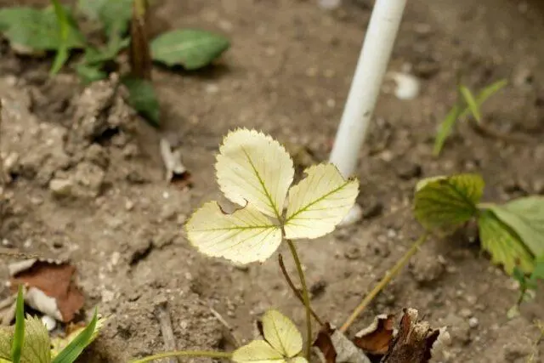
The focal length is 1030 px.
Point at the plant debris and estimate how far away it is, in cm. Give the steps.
Location: (48, 286)
Edges: (14, 263), (79, 309)
Apparent span = √((79 − 14)² + (309 − 263)²) = 80 px
Actual span ≈ 3.7 cm
Depth = focal length × actual span ÷ apparent span = 1030 × 3.7 ÷ 80 = 47.6 cm
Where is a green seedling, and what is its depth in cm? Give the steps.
Location: (465, 110)
Edges: (433, 152), (500, 80)
Apparent span = √((500 − 433)² + (152 − 80)²) = 98 px
Actual span ≈ 5.3 cm
Depth = focal length × actual span ÷ apparent span = 1030 × 5.3 ÷ 98 = 55.7 cm
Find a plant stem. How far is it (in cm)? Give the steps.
Location: (384, 281)
Edges: (340, 331), (427, 232)
Apparent span = √((427 − 340)² + (331 − 232)²) = 132 px
Actual span ≈ 6.3 cm
Depth = focal length × actual span ÷ apparent span = 1030 × 6.3 ÷ 132 = 49.2 cm
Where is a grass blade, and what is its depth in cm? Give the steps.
Location: (471, 103)
Edges: (461, 86), (480, 121)
Apparent span = √((480 − 461)² + (121 − 86)²) = 40 px
Actual span ≈ 2.1 cm
Depth = focal length × actual span ÷ apparent span = 1030 × 2.1 ÷ 40 = 54.1 cm
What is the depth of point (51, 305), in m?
0.46
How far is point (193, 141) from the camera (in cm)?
55.8
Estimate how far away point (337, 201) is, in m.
0.42
